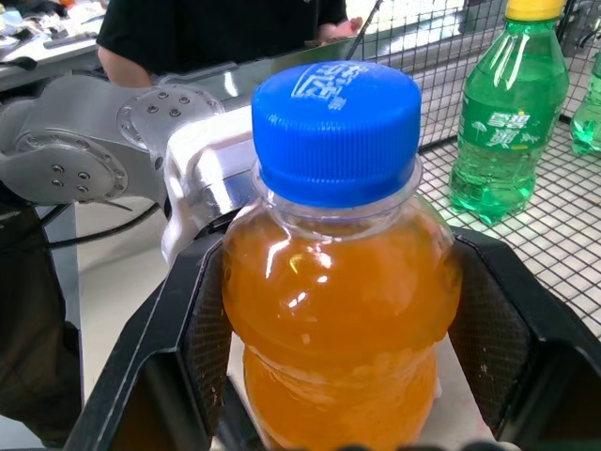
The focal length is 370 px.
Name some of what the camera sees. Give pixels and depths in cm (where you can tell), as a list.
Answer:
- person [216, 27]
- blue cap [334, 121]: 5.6 cm

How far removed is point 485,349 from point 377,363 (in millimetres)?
21

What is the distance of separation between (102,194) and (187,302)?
0.17m

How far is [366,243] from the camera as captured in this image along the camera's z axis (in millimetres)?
71

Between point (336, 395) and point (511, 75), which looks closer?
point (336, 395)

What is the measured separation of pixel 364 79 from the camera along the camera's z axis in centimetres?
6.6

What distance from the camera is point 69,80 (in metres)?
0.20

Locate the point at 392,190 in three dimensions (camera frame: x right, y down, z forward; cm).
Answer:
(1.7, -0.6, 6.5)

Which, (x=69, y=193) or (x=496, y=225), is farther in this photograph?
(x=496, y=225)

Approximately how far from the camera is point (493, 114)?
23.5cm

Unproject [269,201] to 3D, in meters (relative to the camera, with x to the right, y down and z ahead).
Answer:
(-0.005, -0.004, 0.071)

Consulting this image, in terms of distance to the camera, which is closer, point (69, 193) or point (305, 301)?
point (305, 301)

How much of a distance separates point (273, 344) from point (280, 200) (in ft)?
0.10

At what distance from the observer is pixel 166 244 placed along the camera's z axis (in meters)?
0.15

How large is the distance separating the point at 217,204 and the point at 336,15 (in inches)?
34.22

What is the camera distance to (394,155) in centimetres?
6.1

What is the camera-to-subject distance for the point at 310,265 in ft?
0.24

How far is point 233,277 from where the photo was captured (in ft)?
0.27
